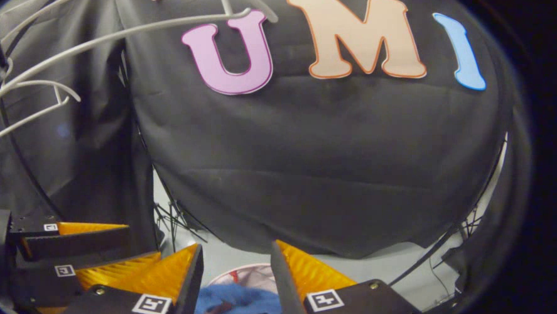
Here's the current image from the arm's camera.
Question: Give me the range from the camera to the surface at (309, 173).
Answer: approx. 0.667 m

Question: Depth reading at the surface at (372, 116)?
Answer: approx. 0.523 m

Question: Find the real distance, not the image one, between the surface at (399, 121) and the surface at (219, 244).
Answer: approx. 1.211 m

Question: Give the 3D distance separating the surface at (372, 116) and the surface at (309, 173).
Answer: approx. 0.294 m

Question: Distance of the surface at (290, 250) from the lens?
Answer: approx. 0.125 m

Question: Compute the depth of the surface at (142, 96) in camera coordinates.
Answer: approx. 0.658 m

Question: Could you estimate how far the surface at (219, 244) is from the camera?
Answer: approx. 1.125 m

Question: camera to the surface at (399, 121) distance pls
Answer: approx. 0.504 m

